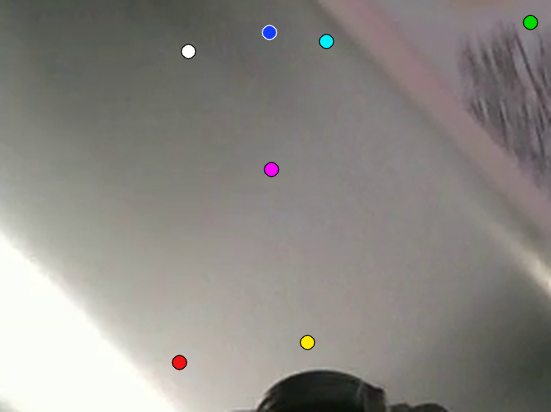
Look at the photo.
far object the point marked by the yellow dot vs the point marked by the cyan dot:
the point marked by the yellow dot
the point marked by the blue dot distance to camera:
163 mm
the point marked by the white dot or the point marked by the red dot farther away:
the point marked by the red dot
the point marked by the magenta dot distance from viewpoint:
174 mm
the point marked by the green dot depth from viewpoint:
172 mm
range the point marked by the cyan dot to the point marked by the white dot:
25 mm
